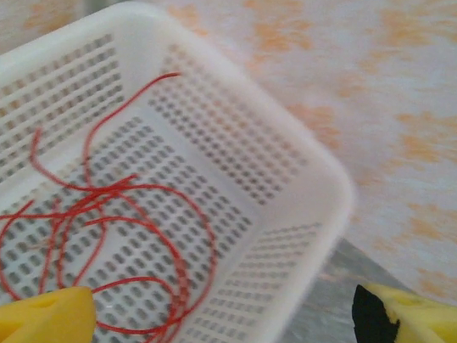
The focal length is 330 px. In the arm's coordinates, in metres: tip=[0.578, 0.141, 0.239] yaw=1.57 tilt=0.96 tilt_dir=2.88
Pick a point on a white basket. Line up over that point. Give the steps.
White basket: at (205, 134)
Going straight down, the gripper lands at: (140, 330)
Gap right in the image ≈ 0.045 m
Gap up in the image ≈ 0.180 m
Image right, in the arm's axes = (cos(yaw), sin(yaw)) = (cos(1.57), sin(1.57)) = (0.001, 1.000)
Image up, in the arm's axes = (-sin(yaw), cos(yaw)) = (-1.000, 0.001)
Move = gap right × image right + gap up × image up = 0.045 × (0.001, 1.000) + 0.180 × (-1.000, 0.001) = (-0.180, 0.045) m
Goal = tip + move = (0.578, 0.141) + (-0.180, 0.045) = (0.398, 0.186) m
Distance to move = √((-0.180)² + 0.045²) = 0.186 m
Lined up before the move (within 0.02 m)? 0.186 ≥ 0.02, so no
